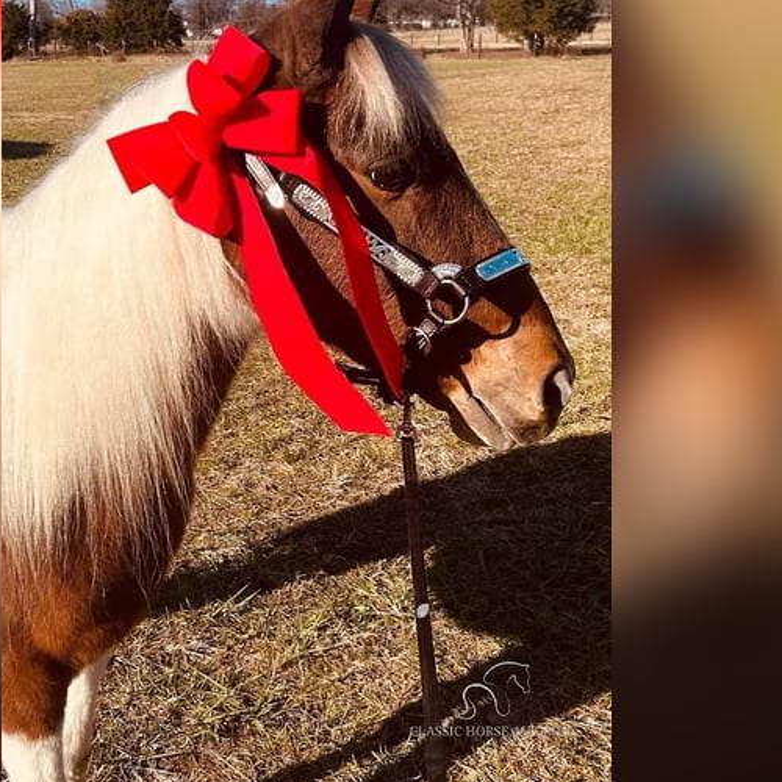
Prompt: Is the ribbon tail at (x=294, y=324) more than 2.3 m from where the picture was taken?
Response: No.

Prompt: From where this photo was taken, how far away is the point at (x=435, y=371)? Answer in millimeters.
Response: 1415 mm.

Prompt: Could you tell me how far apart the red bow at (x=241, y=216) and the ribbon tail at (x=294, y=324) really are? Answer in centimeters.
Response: 13.8 cm.

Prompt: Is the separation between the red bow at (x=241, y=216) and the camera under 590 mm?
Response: No.

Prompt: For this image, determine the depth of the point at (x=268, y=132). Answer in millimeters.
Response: 1284 mm.

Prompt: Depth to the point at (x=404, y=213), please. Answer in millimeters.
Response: 1371 mm.

